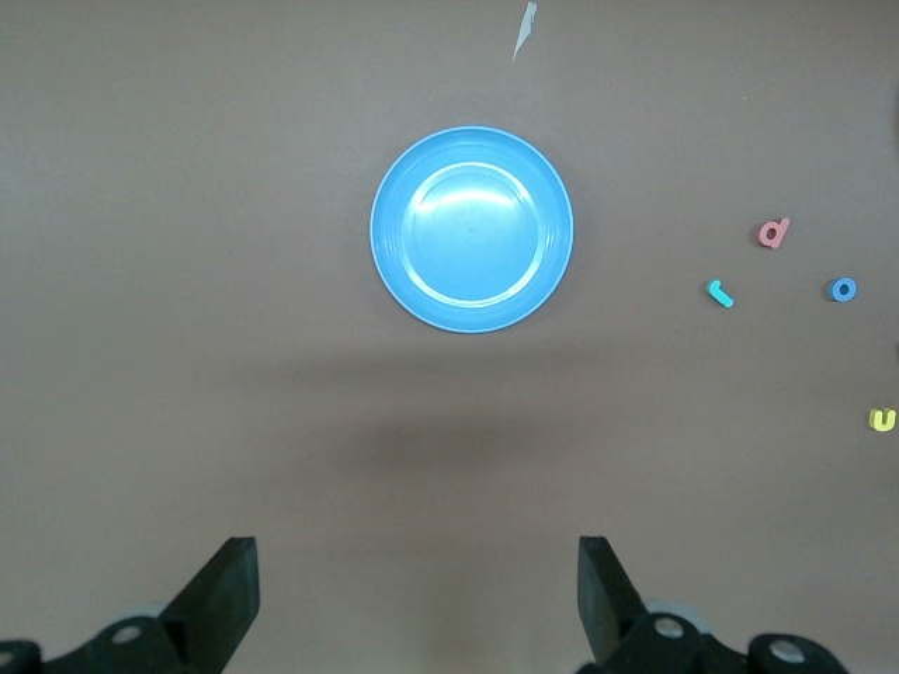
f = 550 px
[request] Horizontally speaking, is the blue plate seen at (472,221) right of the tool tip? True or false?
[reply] True
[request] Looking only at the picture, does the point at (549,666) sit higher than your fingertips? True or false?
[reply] False
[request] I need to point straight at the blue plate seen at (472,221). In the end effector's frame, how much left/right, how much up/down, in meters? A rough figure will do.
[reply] right by 0.03 and up by 0.15
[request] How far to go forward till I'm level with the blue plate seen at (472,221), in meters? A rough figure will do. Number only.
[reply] 0.39
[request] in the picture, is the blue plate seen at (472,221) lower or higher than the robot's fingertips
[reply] Higher
